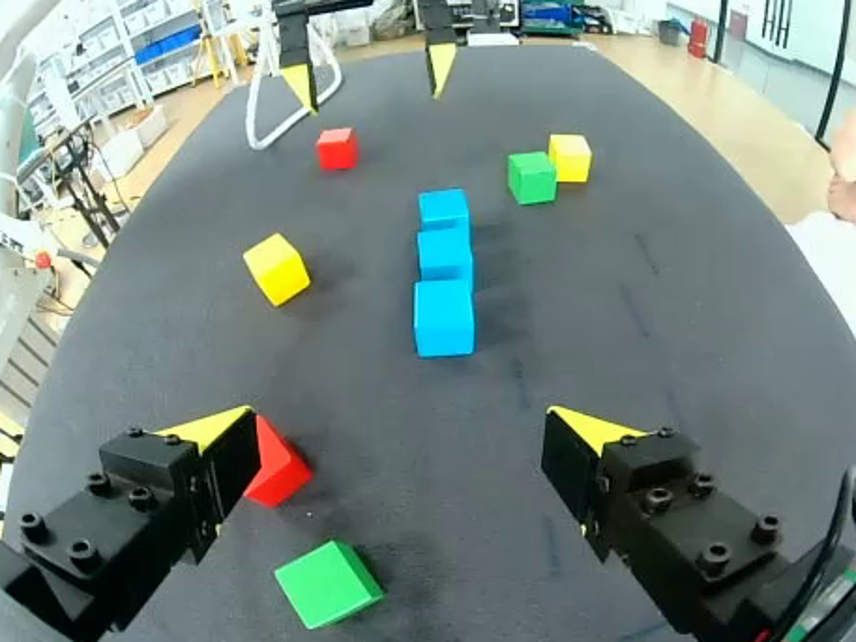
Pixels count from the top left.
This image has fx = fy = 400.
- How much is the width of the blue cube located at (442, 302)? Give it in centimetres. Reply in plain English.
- The blue cube located at (442, 302) is approximately 2.9 cm in width.
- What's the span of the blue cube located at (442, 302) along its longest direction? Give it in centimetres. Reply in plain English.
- The actual length of the blue cube located at (442, 302) is close to 4.1 cm.
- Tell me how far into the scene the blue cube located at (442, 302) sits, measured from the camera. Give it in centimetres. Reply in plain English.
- The blue cube located at (442, 302) is at a depth of 20.4 cm.
